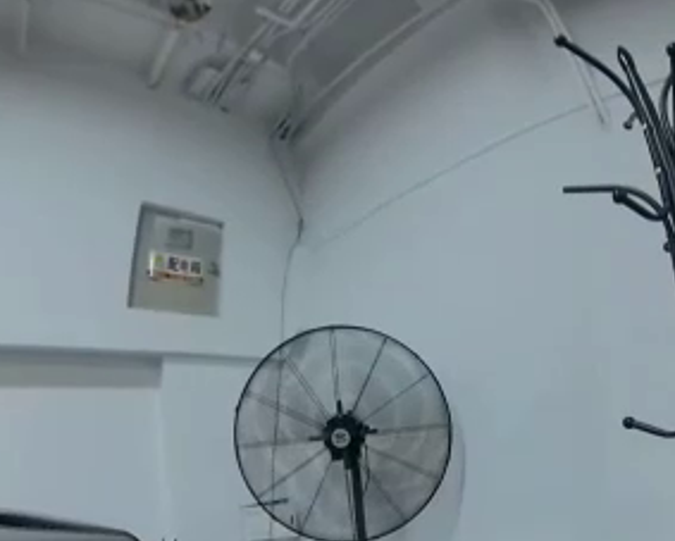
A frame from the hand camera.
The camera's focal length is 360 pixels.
**Question:** How far apart, point to point, are the spot at pixel x=227, y=239 and the spot at pixel x=382, y=182 in feet?
**Answer:** 3.1 feet

**Question:** How far from the camera would you say the spot at pixel x=428, y=535 is in feet?
**Answer:** 3.9 feet

**Question:** Which object has the greater depth, the spot at pixel x=540, y=117 or the spot at pixel x=227, y=239?
**Answer:** the spot at pixel x=227, y=239

**Question:** Looking at this photo, what's the depth of the spot at pixel x=382, y=182 in feet?
**Answer:** 6.5 feet

**Question:** how far away is the spot at pixel x=137, y=260 from the camera in this shot
[feet]
**Answer:** 6.3 feet

**Question:** I'd like the distance from the camera to the spot at pixel x=435, y=334. [feet]
**Answer:** 4.8 feet

**Question:** What distance is the spot at pixel x=356, y=256 from the camera at in feet?
**Answer:** 6.6 feet

